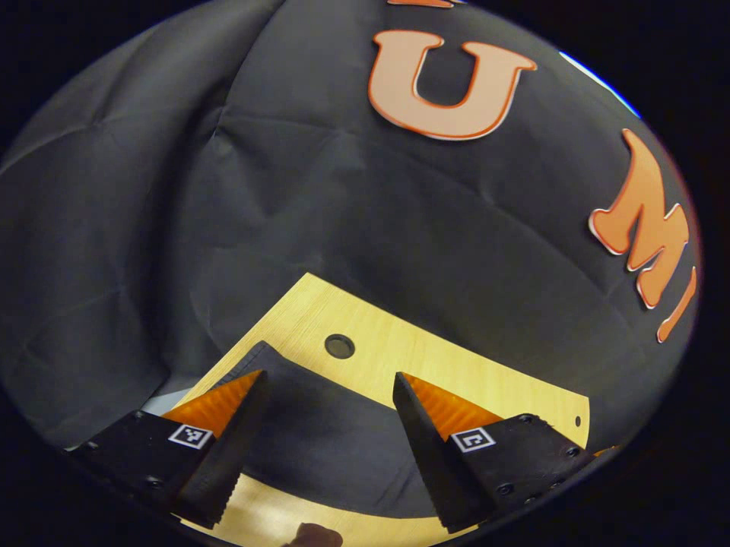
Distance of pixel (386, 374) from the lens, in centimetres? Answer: 38.7 centimetres
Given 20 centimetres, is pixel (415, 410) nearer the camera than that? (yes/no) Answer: yes
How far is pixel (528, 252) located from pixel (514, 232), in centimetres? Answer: 4.8 centimetres
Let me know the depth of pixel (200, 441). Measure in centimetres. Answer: 5.3 centimetres
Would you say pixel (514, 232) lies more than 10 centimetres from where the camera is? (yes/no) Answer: yes
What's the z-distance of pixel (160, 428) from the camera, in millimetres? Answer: 50 millimetres
